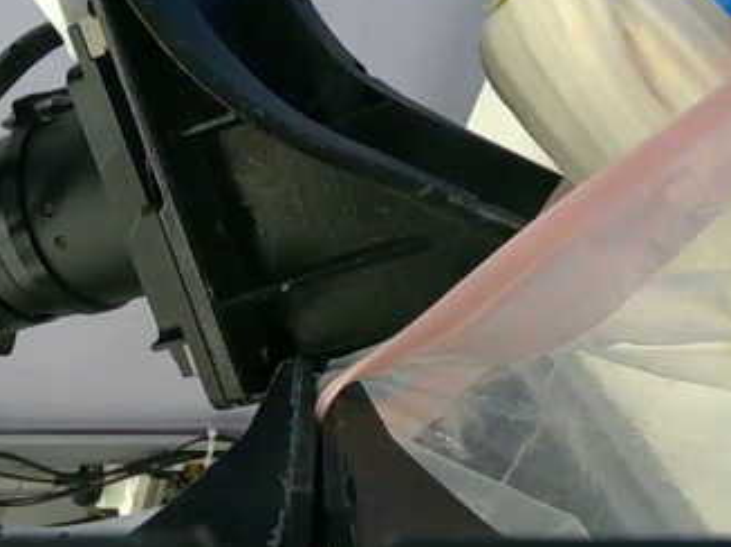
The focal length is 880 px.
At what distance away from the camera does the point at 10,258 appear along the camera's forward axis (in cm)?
22.5

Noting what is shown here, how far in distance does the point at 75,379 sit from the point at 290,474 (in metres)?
0.712

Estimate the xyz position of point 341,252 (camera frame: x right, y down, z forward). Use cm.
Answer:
(-0.5, -0.5, 18.9)

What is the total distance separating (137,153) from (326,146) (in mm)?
44

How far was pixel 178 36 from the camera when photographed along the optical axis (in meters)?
0.178

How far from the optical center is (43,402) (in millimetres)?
764

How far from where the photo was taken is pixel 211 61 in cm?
18.1

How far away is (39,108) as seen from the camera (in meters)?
0.226

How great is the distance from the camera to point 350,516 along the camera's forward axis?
0.270 ft

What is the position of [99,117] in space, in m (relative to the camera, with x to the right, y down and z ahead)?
(-0.059, -0.035, 0.193)

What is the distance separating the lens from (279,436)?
0.345ft

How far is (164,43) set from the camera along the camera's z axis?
178 mm

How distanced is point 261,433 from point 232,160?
94 mm

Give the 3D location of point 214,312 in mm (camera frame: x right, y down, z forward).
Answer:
(-33, 8, 189)

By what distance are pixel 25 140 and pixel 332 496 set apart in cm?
16.8

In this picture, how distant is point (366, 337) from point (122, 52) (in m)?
0.081

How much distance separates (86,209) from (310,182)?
0.065m

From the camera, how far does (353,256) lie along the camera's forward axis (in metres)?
0.188
